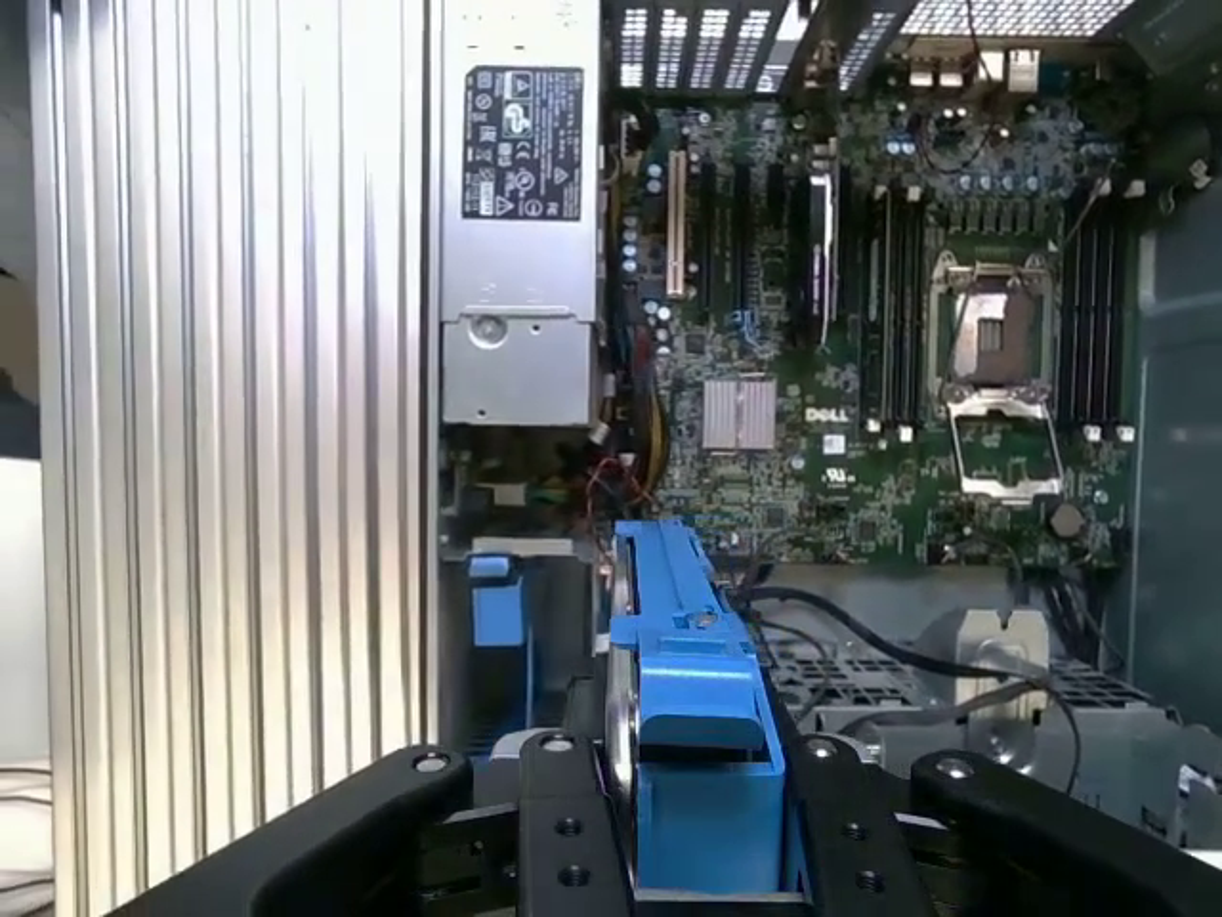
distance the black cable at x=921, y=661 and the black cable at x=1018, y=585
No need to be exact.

0.12 meters

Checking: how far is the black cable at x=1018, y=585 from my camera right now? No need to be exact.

0.49 meters

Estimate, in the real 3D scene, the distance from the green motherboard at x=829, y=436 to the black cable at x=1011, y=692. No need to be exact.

0.18 meters

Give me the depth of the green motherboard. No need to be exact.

0.47 meters

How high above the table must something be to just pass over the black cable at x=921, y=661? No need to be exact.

0.12 meters

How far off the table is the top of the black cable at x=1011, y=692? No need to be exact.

0.13 meters

